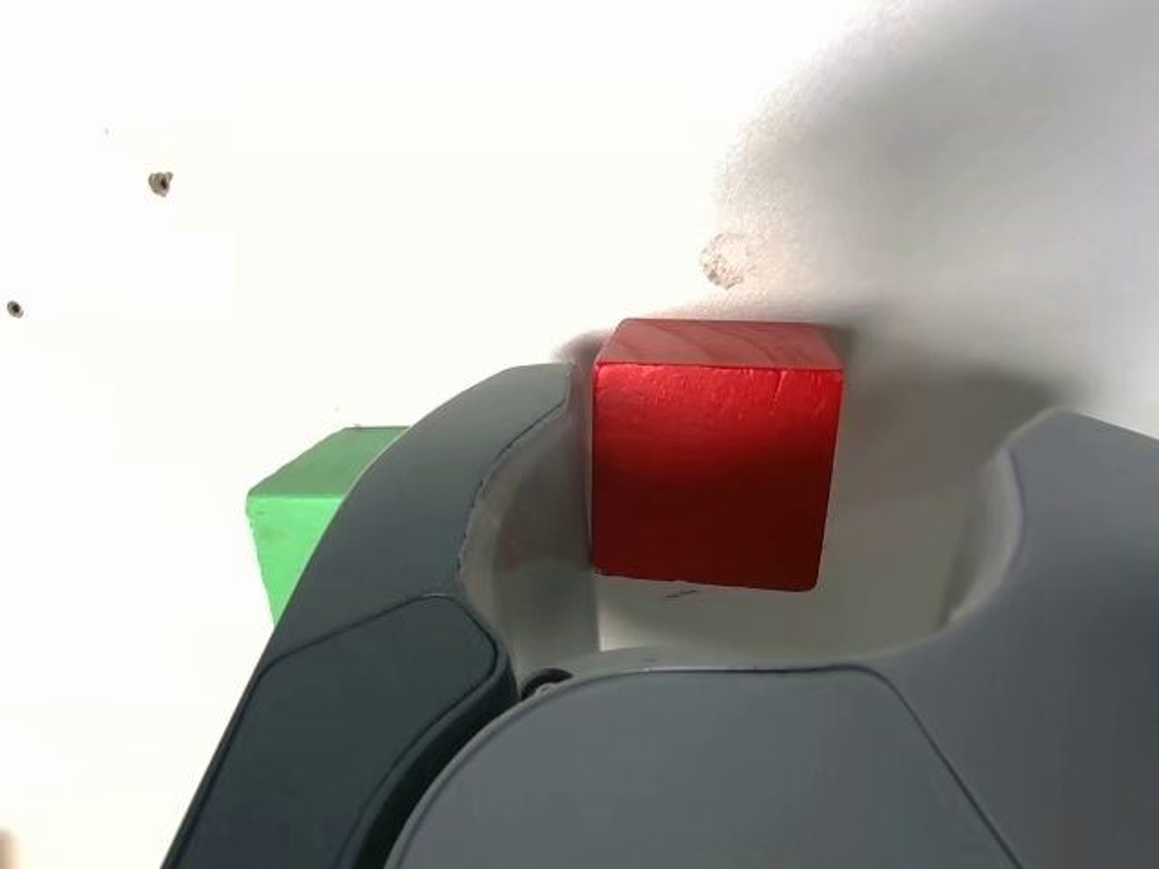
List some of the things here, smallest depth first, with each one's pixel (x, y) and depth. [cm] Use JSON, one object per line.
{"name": "red wooden cube", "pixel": [714, 442], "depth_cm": 11.7}
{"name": "green cube", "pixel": [288, 513], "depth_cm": 13.6}

